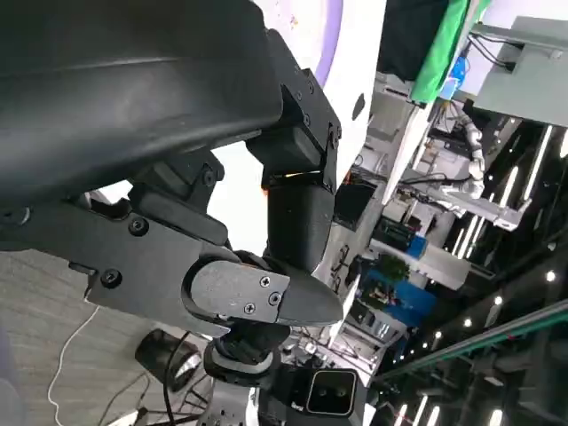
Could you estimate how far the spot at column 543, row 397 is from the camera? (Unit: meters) 2.57 m
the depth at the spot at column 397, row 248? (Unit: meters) 5.13 m
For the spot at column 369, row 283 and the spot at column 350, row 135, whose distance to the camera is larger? The spot at column 369, row 283
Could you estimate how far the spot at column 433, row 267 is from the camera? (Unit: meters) 4.97 m
